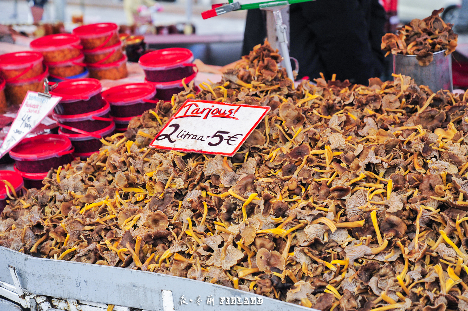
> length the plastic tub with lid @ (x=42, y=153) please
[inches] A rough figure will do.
Approximately 5 inches.
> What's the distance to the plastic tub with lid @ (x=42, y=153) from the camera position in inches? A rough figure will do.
Approximately 45 inches.
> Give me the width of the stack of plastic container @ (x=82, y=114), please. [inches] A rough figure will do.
Approximately 4 inches.
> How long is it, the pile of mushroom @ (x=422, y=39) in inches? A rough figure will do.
Approximately 6 inches.
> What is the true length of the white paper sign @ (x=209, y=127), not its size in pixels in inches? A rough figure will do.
Approximately 8 inches.
